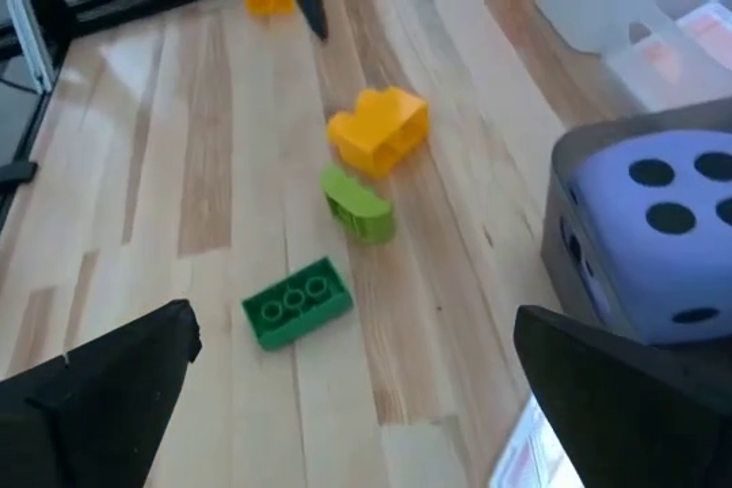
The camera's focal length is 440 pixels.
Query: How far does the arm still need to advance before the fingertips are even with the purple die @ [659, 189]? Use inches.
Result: 3.7 inches
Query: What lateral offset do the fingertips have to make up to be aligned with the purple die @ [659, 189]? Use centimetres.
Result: right by 14.2 centimetres
